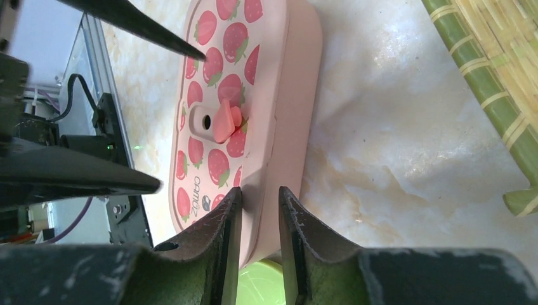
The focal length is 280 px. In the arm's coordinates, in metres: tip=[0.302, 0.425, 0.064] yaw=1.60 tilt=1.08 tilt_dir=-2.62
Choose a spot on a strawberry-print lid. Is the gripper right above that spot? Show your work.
Strawberry-print lid: pixel (219, 79)
Where the gripper would land: (262, 192)
Offset right in the image ≈ -0.030 m
Offset up in the image ≈ 0.067 m
Image right, in the arm's axes = (cos(yaw), sin(yaw)) = (cos(1.60), sin(1.60)) = (-0.029, 1.000)
Image up, in the arm's axes = (-sin(yaw), cos(yaw)) = (-1.000, -0.029)
Move = offset right * image right + offset up * image up = -0.030 * (-0.029, 1.000) + 0.067 * (-1.000, -0.029) = (-0.066, -0.032) m
Goal = tip + move = (0.302, 0.425) + (-0.066, -0.032) = (0.236, 0.393) m
Length of the move = sqrt((-0.066)^2 + (-0.032)^2) = 0.073 m
Lined up (within 0.02 m)? 0.073 >= 0.02, so no
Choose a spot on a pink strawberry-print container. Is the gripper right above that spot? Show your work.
Pink strawberry-print container: pixel (256, 36)
Where the gripper would land: (262, 192)
Offset right in the image ≈ 0.003 m
Offset up in the image ≈ 0.082 m
Image right, in the arm's axes = (cos(yaw), sin(yaw)) = (cos(1.60), sin(1.60)) = (-0.029, 1.000)
Image up, in the arm's axes = (-sin(yaw), cos(yaw)) = (-1.000, -0.029)
Move = offset right * image right + offset up * image up = 0.003 * (-0.029, 1.000) + 0.082 * (-1.000, -0.029) = (-0.082, 0.001) m
Goal = tip + move = (0.302, 0.425) + (-0.082, 0.001) = (0.220, 0.426) m
Length of the move = sqrt((-0.082)^2 + 0.001^2) = 0.082 m
Lined up (within 0.02 m)? 0.082 >= 0.02, so no
